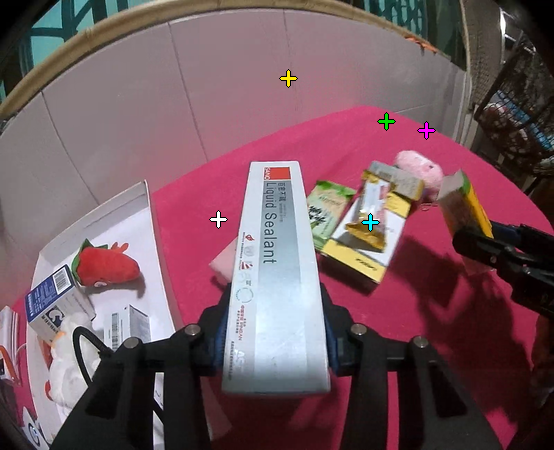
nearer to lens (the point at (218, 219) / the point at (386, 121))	The point at (218, 219)
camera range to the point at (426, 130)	0.36 m
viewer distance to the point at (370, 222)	0.16 m
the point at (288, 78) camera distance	0.31 m
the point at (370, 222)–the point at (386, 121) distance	0.38 m
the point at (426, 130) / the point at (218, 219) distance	0.48 m
